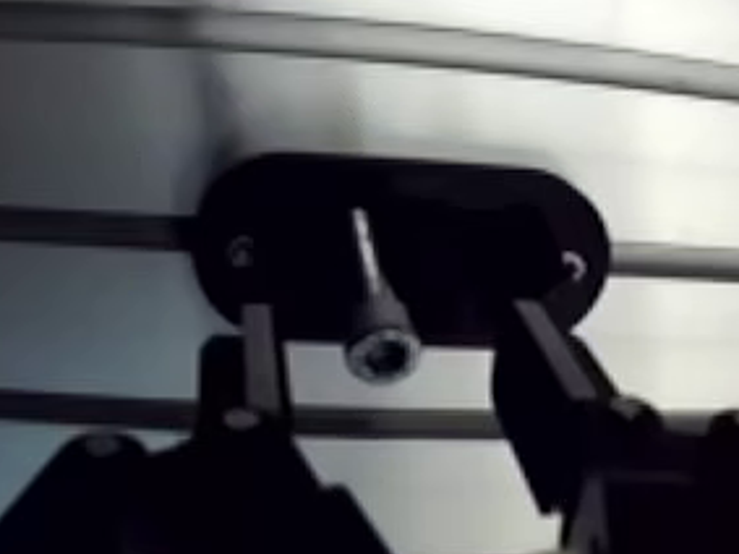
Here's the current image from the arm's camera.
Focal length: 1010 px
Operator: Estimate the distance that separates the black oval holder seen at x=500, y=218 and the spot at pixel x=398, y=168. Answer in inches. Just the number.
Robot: 1.1
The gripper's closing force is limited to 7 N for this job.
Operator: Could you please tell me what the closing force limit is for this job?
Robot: The closing force is limited to 7 N.
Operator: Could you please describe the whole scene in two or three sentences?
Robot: A dark two-fingered gripper reaches in from the bottom of a blurry view. Beyond it is a black, rounded plate with a metal bolt sticking out towards the camera. Behind the plate, several roughly horizontal bars run across a pale background.
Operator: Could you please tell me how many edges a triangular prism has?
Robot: Nine edges
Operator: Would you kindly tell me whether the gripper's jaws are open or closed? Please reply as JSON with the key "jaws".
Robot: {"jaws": "open"}
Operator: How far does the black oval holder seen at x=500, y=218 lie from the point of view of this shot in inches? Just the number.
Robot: 9.5
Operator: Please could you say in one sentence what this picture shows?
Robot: The picture shows a robotic gripper in front of a metal bolt that protrudes from a black, rounded plate, with horizontal bars behind.
